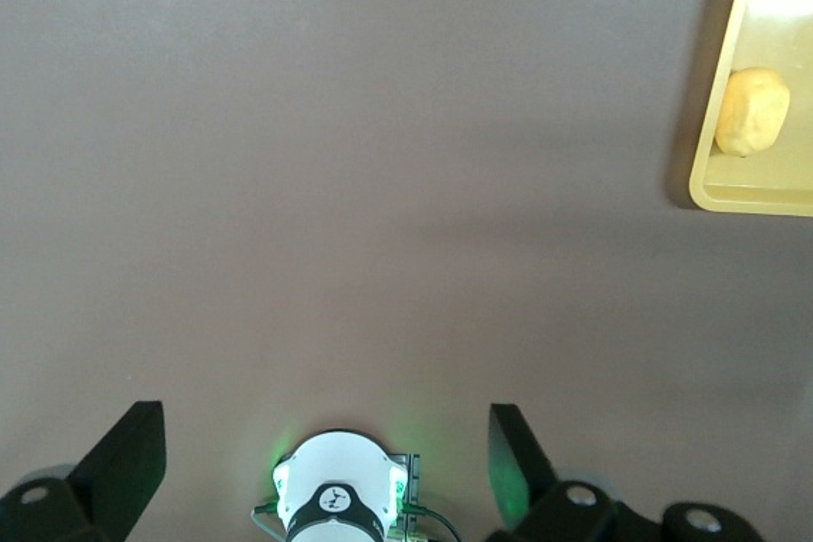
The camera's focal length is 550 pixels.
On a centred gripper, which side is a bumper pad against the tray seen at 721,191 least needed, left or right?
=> left
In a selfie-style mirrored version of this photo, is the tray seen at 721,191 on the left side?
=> yes
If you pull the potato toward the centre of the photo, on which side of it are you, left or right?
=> left
